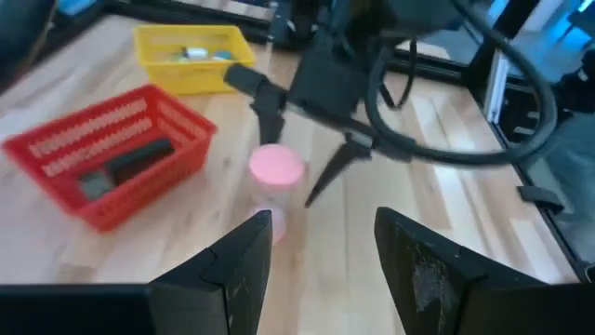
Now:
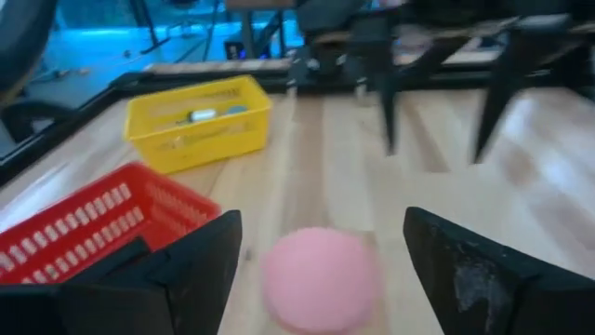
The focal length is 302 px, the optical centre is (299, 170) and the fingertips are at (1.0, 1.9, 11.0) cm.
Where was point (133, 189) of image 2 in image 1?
[148, 104]
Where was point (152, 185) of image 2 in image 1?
[164, 104]
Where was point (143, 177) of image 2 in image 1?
[158, 96]
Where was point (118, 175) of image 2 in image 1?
[139, 92]
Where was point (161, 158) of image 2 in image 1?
[165, 83]
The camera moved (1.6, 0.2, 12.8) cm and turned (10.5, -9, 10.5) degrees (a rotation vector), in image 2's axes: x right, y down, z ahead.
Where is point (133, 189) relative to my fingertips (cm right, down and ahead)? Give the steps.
In image 1: (148, 104)
Lens distortion: small
Without the rotation = (148, 104) rotated by (-10.5, 9, -10.5) degrees = (201, 185)
Shift in x = 201 − 133 = 68 px
Pixels from centre = 201 − 299 = -98 px
Depth = (focal length × move right − pixels from centre × move ahead) ÷ shift = (302 × 1.6 − (-98) × 12.8) ÷ 68 = (483.2 − (-1254.4)) ÷ 68 = 1737.6 ÷ 68 = 25.6 cm
Right of the camera = (x − centre x) × depth ÷ focal length = (133 − 299) × 25.6 ÷ 302 = -14.1 cm
Down from the camera = (y − centre y) × depth ÷ focal length = (189 − 170) × 25.6 ÷ 302 = 1.6 cm
Offset = (right, down, depth) − fingertips = (-14.1, 1.6, 25.6) − (1.0, 1.9, 11.0) = (-15.1, -0.3, 14.6) cm
Between the fingers? no
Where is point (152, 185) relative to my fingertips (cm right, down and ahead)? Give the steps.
In image 1: (164, 104)
Lens distortion: small
Without the rotation = (164, 104) rotated by (-10.5, 9, -10.5) degrees = (215, 182)
Shift in x = 215 − 152 = 63 px
Pixels from centre = 215 − 299 = -84 px
Depth = (focal length × move right − pixels from centre × move ahead) ÷ shift = (302 × 1.6 − (-84) × 12.8) ÷ 63 = (483.2 − (-1075.2)) ÷ 63 = 1558.4 ÷ 63 = 24.7 cm
Right of the camera = (x − centre x) × depth ÷ focal length = (152 − 299) × 24.7 ÷ 302 = -12.0 cm
Down from the camera = (y − centre y) × depth ÷ focal length = (185 − 170) × 24.7 ÷ 302 = 1.2 cm
Offset = (right, down, depth) − fingertips = (-12.0, 1.2, 24.7) − (1.0, 1.9, 11.0) = (-13.0, -0.7, 13.7) cm
Between the fingers? no
